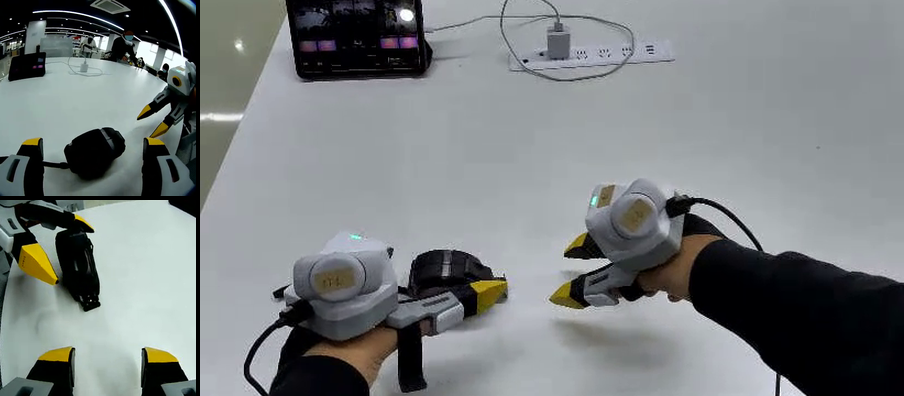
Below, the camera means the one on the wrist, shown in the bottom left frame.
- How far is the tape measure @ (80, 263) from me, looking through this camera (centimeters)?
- around 18.4cm
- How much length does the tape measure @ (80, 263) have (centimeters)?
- around 11.4cm
